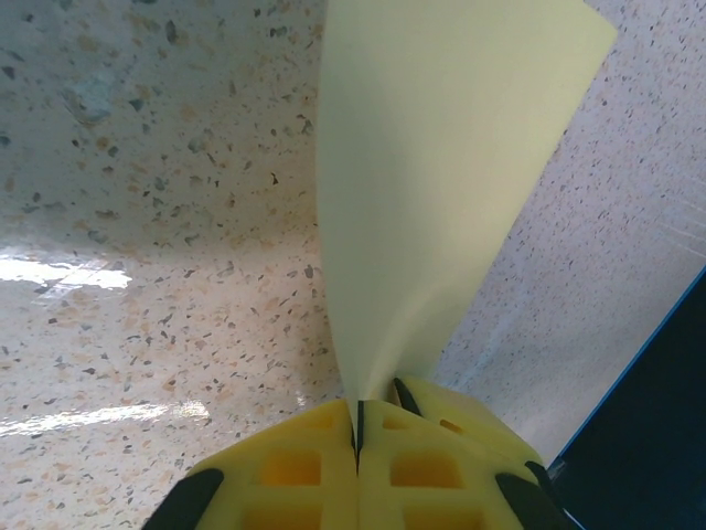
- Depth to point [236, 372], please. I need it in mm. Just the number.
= 138
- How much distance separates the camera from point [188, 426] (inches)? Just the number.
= 5.4
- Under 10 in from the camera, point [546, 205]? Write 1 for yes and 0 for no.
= 1
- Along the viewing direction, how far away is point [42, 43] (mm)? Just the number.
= 71
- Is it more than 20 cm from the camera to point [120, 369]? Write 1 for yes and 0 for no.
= 0
